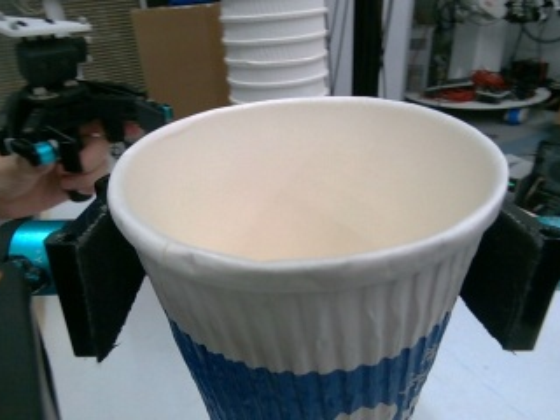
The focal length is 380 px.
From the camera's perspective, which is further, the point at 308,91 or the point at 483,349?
the point at 483,349

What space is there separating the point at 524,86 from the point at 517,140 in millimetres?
672

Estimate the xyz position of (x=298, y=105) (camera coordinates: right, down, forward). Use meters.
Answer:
(0.005, -0.027, 0.099)

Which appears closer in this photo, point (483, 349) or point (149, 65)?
point (483, 349)

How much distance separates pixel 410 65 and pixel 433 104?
390 millimetres

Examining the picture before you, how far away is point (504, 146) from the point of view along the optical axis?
2361mm

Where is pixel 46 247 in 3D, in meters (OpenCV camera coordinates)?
(-0.043, 0.007, 0.068)

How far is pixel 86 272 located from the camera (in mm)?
70

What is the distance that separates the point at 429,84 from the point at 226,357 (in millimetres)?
3317

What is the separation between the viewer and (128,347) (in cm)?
32.5

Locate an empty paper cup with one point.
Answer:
[308, 263]

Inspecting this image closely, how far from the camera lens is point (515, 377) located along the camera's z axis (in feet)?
0.939

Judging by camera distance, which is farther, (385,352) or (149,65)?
(149,65)

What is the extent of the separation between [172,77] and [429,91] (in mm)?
1971

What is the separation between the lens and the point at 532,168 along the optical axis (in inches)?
58.87

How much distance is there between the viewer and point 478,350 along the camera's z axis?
307mm

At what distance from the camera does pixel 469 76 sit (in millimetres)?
2891

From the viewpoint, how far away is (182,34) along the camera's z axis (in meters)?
1.788
